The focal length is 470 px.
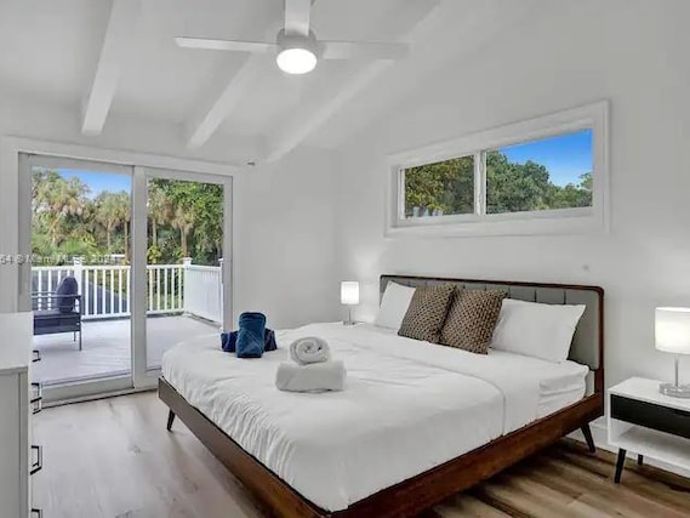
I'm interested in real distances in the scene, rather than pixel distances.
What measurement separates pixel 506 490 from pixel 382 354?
1.04m

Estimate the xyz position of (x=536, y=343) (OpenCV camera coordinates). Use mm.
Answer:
(1280, 567, 3140)

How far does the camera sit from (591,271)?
3228mm

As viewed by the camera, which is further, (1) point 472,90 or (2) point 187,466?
(1) point 472,90

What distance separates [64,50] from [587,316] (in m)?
4.02

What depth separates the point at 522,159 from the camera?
3787 millimetres

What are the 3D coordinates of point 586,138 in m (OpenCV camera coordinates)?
(1.72, -0.86, 3.36)

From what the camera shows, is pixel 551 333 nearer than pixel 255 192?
Yes

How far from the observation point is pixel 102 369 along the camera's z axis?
4.25m

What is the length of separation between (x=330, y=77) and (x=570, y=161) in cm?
202

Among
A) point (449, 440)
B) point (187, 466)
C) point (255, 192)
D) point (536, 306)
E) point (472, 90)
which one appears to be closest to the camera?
point (449, 440)

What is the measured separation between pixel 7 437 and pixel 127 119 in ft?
11.5

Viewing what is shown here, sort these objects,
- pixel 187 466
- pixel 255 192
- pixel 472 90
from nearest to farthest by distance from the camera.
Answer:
1. pixel 187 466
2. pixel 472 90
3. pixel 255 192

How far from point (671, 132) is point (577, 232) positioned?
80 cm

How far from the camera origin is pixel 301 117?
4.41 metres

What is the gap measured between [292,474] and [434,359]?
1386 millimetres

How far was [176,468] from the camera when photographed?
2.72 m

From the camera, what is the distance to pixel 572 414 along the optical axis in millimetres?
2852

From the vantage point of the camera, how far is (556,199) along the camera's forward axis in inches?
140

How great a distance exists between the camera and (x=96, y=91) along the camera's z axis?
333 centimetres

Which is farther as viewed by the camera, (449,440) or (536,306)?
(536,306)

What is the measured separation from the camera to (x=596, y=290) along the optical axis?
312cm

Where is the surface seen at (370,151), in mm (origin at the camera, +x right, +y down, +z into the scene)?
(274, -1167, 5051)
